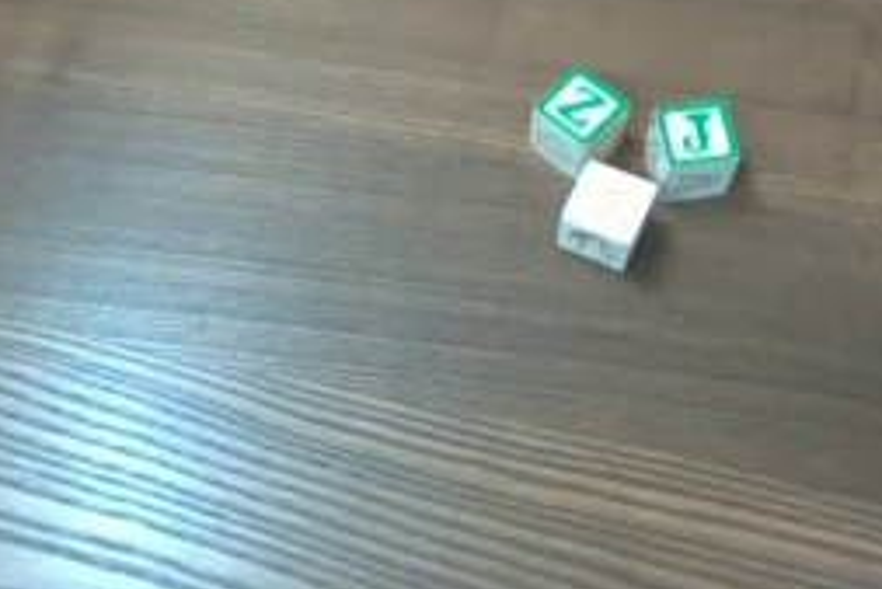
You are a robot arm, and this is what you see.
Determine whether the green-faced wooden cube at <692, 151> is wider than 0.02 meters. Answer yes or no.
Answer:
Yes.
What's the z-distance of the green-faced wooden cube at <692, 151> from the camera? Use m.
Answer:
The green-faced wooden cube at <692, 151> sits about 0.461 meters away.
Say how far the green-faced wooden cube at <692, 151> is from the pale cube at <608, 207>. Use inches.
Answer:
I'd say 1.7 inches.
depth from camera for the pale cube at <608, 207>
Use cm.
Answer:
About 45.4 centimeters from the camera.
